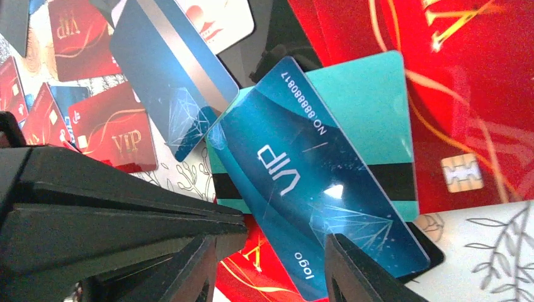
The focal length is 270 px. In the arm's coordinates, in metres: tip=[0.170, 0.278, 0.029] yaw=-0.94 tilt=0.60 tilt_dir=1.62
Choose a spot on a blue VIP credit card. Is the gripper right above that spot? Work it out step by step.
Blue VIP credit card: pixel (310, 190)
Where the gripper would land: (294, 232)
Error right in the picture ~ 0.007 m
Error up in the picture ~ 0.018 m
Picture right, in the arm's axes = (cos(yaw), sin(yaw)) = (cos(-0.94), sin(-0.94)) = (0.590, -0.808)
Picture up, in the arm's axes = (-sin(yaw), cos(yaw)) = (0.808, 0.590)
Move = error right * picture right + error up * picture up = 0.007 * (0.590, -0.808) + 0.018 * (0.808, 0.590) = (0.019, 0.005) m
Goal = tip + move = (0.170, 0.278) + (0.019, 0.005) = (0.189, 0.283) m
Distance to move = sqrt(0.019**2 + 0.005**2) = 0.01965 m
Lined up (within 0.02 m)? 0.01965 < 0.02, so yes
